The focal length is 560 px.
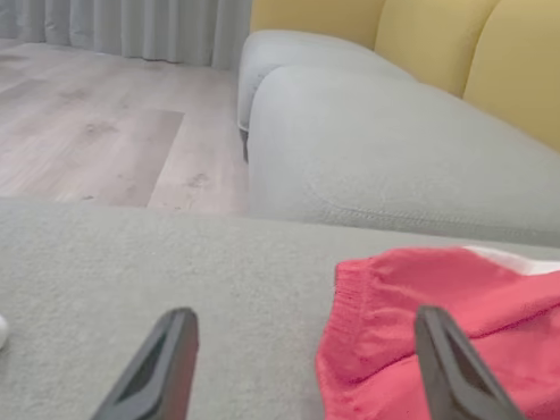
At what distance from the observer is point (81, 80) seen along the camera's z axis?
275.9 cm

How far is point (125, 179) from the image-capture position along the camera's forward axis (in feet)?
5.253

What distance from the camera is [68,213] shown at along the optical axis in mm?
429

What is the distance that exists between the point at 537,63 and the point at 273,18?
1.770 meters

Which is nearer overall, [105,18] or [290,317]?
[290,317]

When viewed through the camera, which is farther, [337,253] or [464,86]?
[464,86]

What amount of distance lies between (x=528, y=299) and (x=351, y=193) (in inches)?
15.45

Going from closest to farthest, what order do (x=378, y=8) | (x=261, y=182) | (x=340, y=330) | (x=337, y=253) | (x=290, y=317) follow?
(x=340, y=330), (x=290, y=317), (x=337, y=253), (x=261, y=182), (x=378, y=8)

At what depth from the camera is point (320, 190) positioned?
702 mm

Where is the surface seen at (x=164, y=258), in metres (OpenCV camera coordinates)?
(-0.076, 0.032, 0.368)

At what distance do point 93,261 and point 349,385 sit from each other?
0.190m

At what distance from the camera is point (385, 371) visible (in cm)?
24.0

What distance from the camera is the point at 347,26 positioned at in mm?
2854

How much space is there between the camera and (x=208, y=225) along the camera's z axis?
0.433 meters

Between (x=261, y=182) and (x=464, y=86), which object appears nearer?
(x=261, y=182)

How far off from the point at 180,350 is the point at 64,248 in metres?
0.303

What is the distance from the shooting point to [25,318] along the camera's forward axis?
28.8cm

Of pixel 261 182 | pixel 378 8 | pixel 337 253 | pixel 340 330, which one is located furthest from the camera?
pixel 378 8

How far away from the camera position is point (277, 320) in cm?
30.9

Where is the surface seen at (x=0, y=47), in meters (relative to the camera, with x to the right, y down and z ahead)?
(-1.574, -0.912, 3.303)

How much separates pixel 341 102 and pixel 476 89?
2.375 ft

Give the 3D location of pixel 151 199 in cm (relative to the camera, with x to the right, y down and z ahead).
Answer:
(-33.3, -2.5, 147.9)

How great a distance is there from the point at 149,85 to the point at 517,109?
78.77 inches
